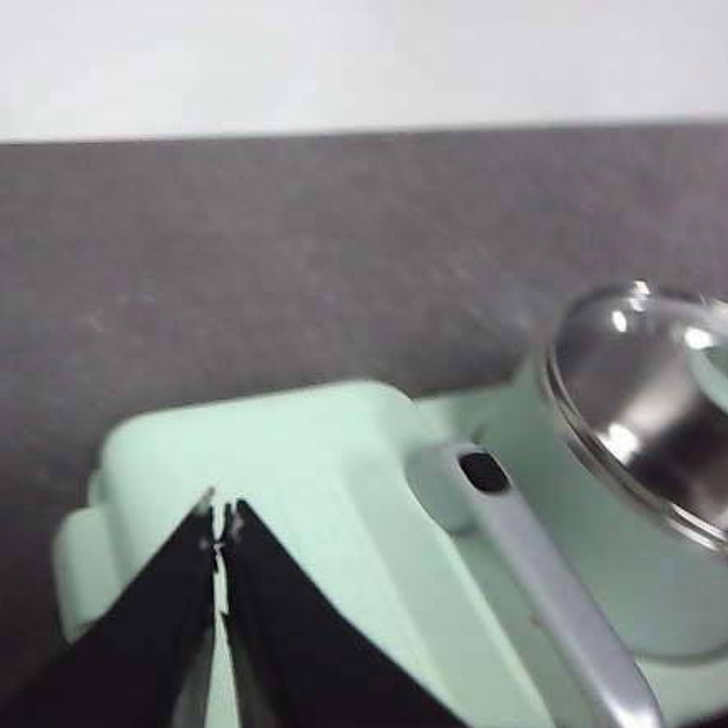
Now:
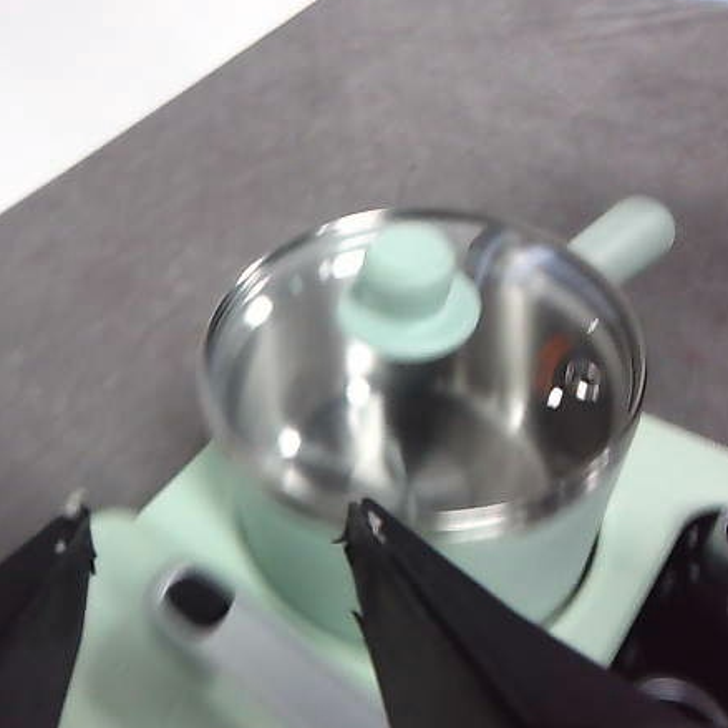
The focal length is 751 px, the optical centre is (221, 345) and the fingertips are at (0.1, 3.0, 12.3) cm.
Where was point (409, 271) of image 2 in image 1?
out of view
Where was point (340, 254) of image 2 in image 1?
[697, 329]
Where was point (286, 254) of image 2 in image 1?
[667, 300]
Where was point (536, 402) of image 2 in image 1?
out of view
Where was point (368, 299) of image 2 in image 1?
out of view
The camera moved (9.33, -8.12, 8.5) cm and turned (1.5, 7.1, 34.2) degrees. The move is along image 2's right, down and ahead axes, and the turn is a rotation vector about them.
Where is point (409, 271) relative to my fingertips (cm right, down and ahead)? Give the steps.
Match in image 1: out of view, so can't triangulate
Estimated depth ~ 25.1 cm
Right of the camera = (x - centre x) * depth / focal length = (409 - 221) * 25.1 / 751 = 6.3 cm
Down from the camera = (y - centre y) * depth / focal length = (271 - 345) * 25.1 / 751 = -2.5 cm
From the fingertips = (right, down, depth) - fingertips = (6.3, -2.5, 25.1) - (0.1, 3.0, 12.3) = (6.2, -5.5, 12.8) cm
Between the fingers? no
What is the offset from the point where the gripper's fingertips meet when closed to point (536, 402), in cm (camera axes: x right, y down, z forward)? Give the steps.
Match in image 1: out of view, so can't triangulate
Estimated depth ~ 30.0 cm
Right of the camera = (x - centre x) * depth / focal length = (536 - 221) * 30.0 / 751 = 12.6 cm
Down from the camera = (y - centre y) * depth / focal length = (402 - 345) * 30.0 / 751 = 2.3 cm
From the fingertips = (right, down, depth) - fingertips = (12.6, 2.3, 30.0) - (0.1, 3.0, 12.3) = (12.5, -0.7, 17.7) cm
Between the fingers? no
